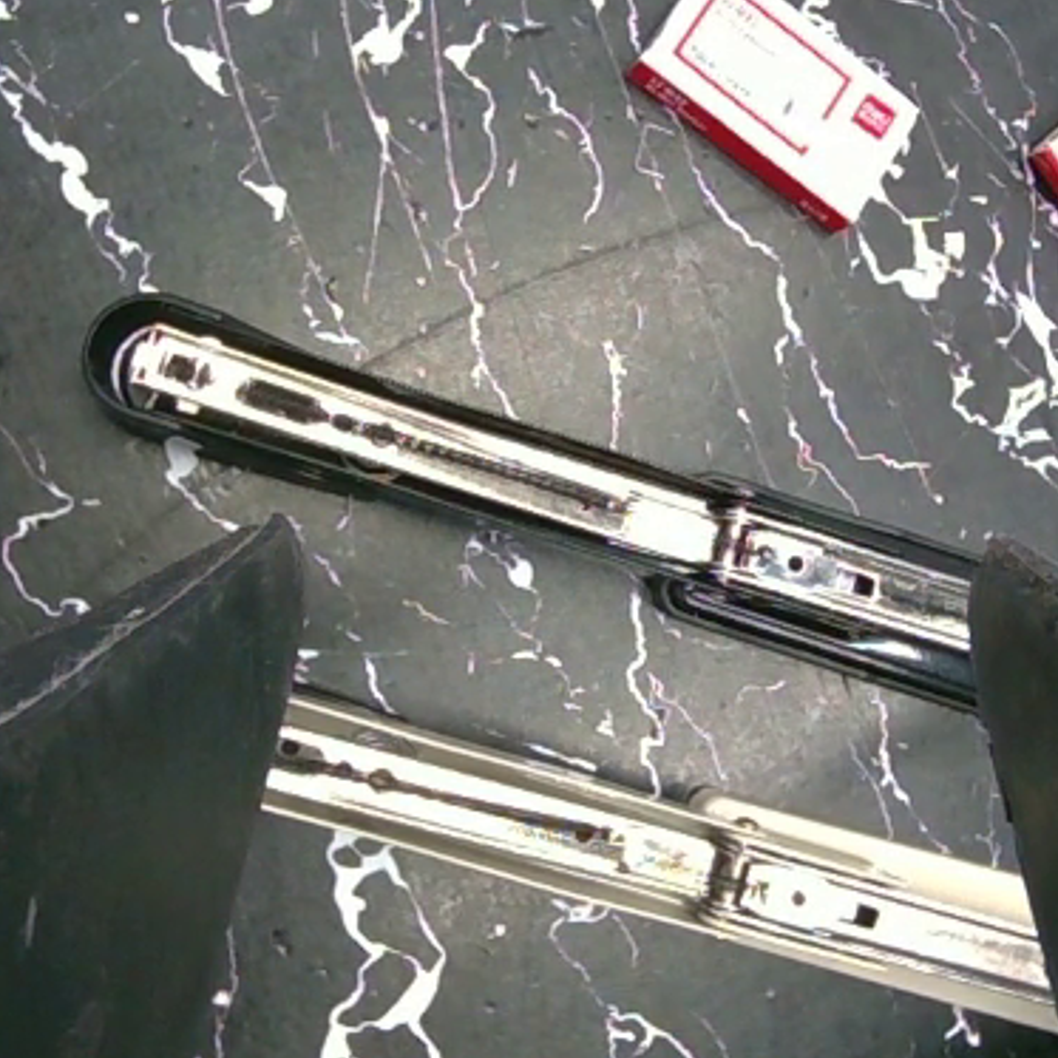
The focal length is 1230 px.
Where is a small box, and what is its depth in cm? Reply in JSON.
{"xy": [744, 69], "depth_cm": 31.0}
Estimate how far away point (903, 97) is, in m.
0.323
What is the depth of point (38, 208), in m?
0.269
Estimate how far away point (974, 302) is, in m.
0.335
